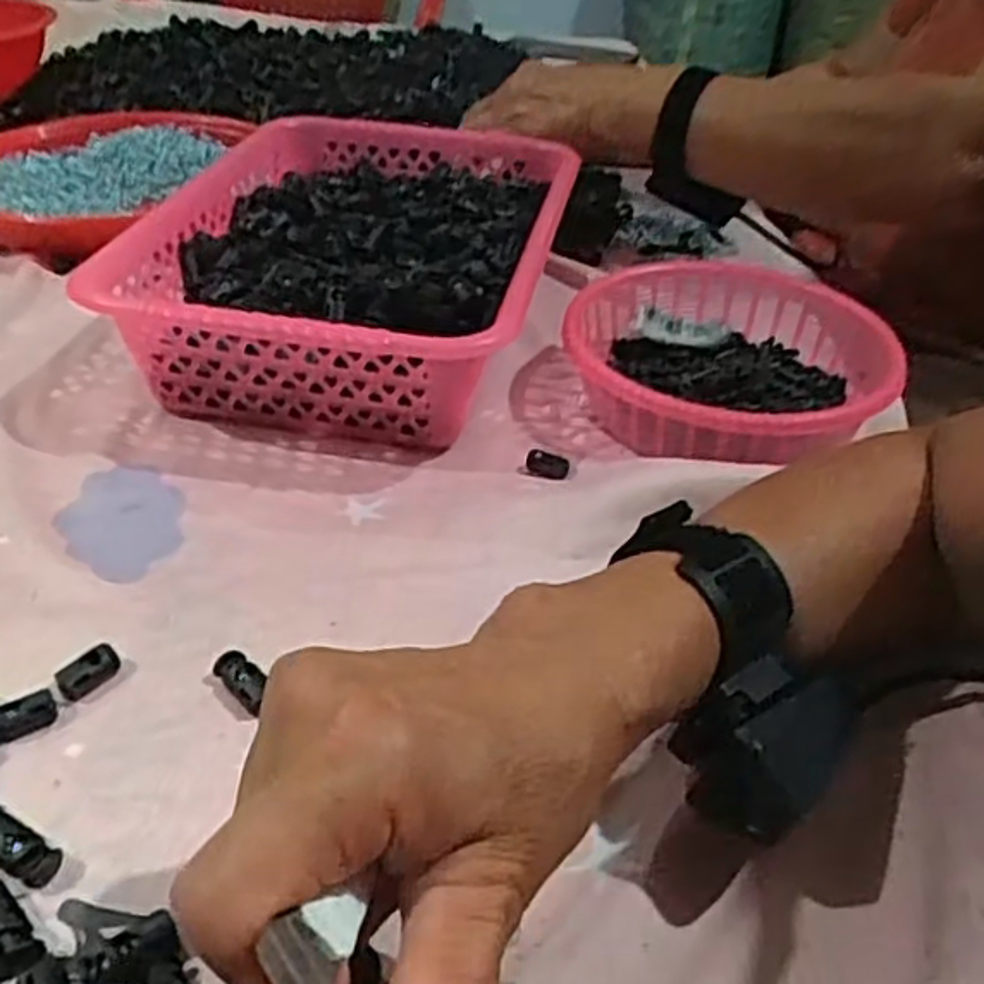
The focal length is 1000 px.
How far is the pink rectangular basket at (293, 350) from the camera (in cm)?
60.2
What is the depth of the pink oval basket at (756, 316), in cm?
55.9
